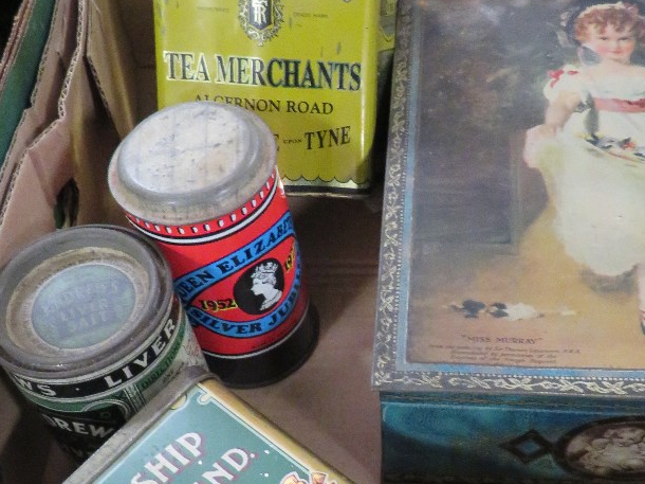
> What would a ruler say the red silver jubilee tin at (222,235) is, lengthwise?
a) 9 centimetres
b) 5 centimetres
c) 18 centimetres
a
